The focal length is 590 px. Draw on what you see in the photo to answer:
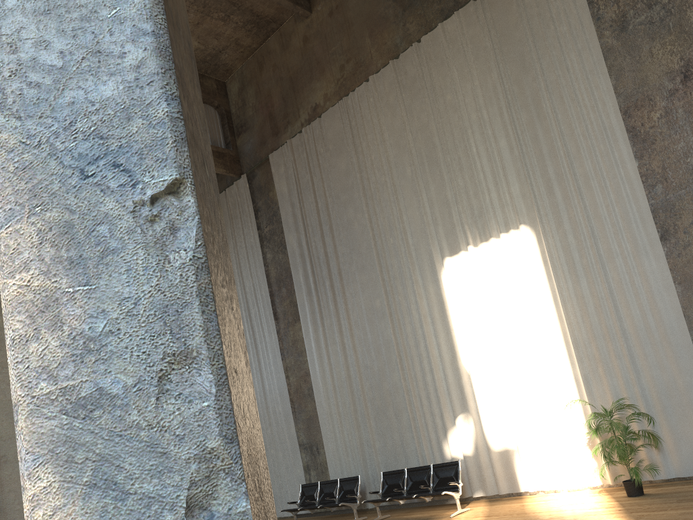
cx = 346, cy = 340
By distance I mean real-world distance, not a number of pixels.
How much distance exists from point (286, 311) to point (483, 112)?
6481mm

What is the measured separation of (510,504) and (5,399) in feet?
25.7

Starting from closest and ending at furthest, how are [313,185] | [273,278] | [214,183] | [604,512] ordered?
[214,183] < [604,512] < [313,185] < [273,278]

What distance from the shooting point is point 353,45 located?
12811 millimetres

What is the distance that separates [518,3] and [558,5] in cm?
76

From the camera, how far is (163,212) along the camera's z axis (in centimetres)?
95

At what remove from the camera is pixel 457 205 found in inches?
426

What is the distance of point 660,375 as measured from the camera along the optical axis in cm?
861

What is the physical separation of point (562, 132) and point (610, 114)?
2.48ft

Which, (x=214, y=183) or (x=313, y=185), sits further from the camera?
(x=313, y=185)

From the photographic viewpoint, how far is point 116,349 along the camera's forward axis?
90cm

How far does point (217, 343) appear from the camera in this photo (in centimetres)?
92

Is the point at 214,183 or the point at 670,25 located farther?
the point at 670,25

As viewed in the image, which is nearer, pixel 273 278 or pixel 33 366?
pixel 33 366

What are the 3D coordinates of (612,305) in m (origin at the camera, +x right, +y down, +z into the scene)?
(4.02, -0.53, 8.98)

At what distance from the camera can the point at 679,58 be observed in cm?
848

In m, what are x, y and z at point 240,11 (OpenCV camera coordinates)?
(-2.44, -7.56, 13.69)

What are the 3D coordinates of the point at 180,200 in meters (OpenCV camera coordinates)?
(-0.27, -0.23, 0.96)

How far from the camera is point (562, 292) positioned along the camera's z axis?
376 inches

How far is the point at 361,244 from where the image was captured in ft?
41.1

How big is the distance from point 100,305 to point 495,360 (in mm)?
10025

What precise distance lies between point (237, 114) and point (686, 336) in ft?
39.8

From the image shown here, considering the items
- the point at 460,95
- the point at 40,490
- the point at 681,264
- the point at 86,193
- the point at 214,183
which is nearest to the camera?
the point at 40,490
